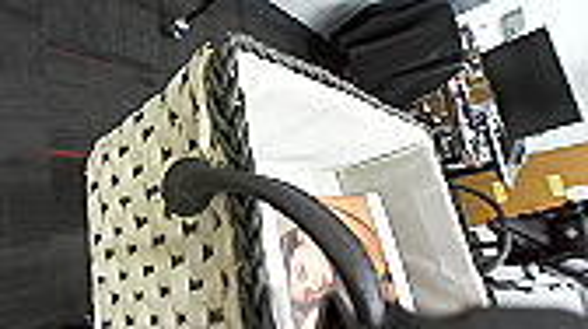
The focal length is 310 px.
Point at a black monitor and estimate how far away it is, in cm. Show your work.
Location: (537, 103)
Edges: (513, 43), (545, 128)
Apparent size = √((545 - 513)² + (128 - 43)²) = 91 px
True size ≈ 54.1 cm
Distance = focal length · true size / apparent size = 310 · 54.1 / 91 = 184.3 cm
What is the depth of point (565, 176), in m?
3.894
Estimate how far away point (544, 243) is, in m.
0.373
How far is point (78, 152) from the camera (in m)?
0.910
